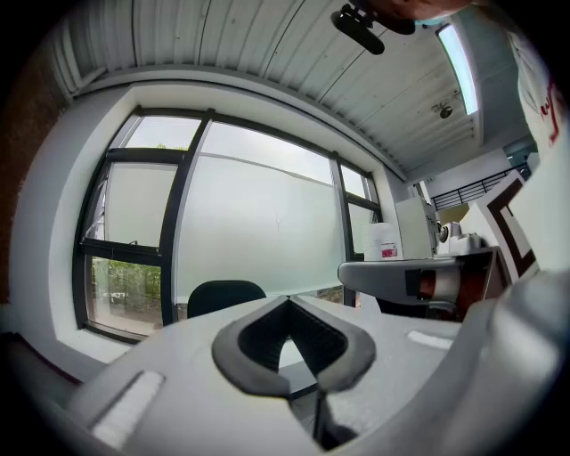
Question: Check if the point at <282, 281> is closer to camera than the point at <346, 143>.
Answer: yes

Question: i need the depth for the point at <185, 120>
Roughly is fine. Answer in a sentence.
Answer: The point at <185, 120> is at a depth of 93 cm.

Question: Does the point at <284, 104> fall at a range of less than 300 cm from the camera?
Answer: yes

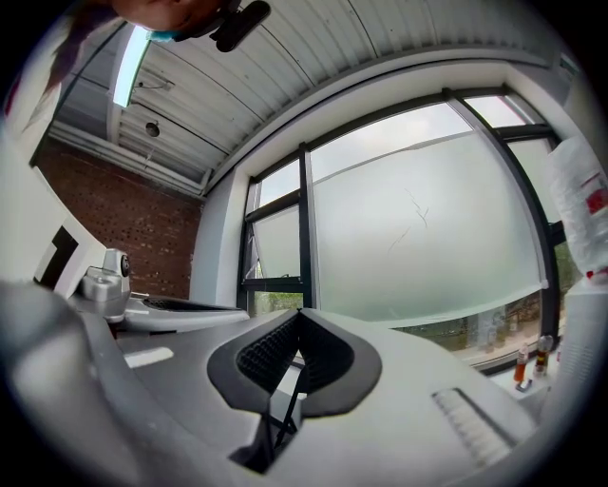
Question: Check if the point at <369, 273> is closer to camera than the point at <294, 114>.
Answer: yes

Question: i need the depth for the point at <200, 247>
Roughly is fine. Answer in a sentence.
Answer: The point at <200, 247> is at a depth of 178 cm.

Question: Does the point at <284, 174> fall at a range of less than 100 cm from the camera?
Answer: no

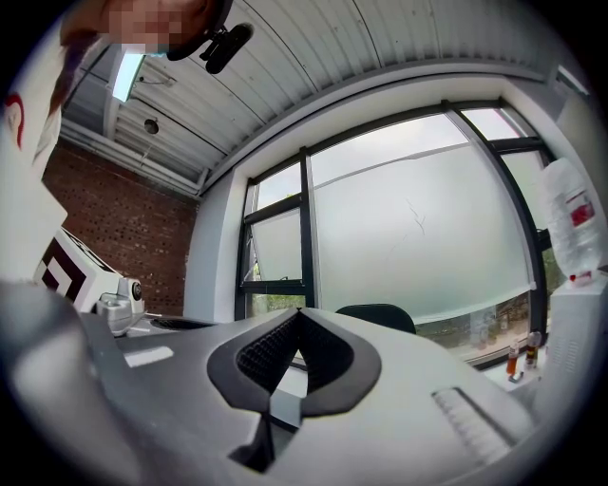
Question: Check if the point at <211, 180> is closer to camera than the point at <396, 217>.
Answer: no

Question: i need the depth for the point at <423, 312>
Roughly is fine. Answer in a sentence.
Answer: The point at <423, 312> is at a depth of 66 cm.

Question: Does the point at <400, 301> fall at a range of less than 110 cm from the camera?
Answer: yes

